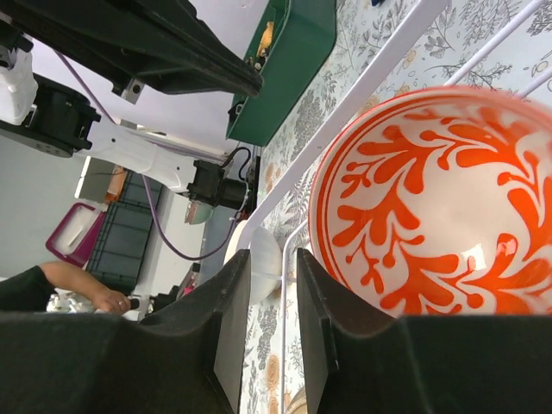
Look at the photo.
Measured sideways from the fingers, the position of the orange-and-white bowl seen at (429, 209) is 75 millimeters to the right.
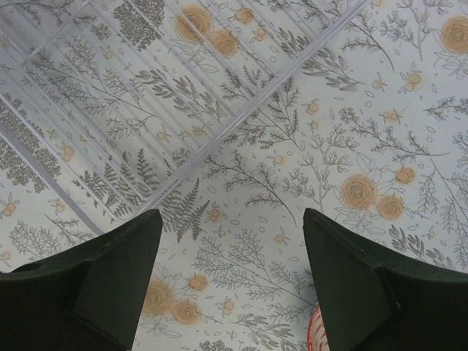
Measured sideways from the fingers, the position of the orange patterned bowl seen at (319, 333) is 94 millimeters to the right.
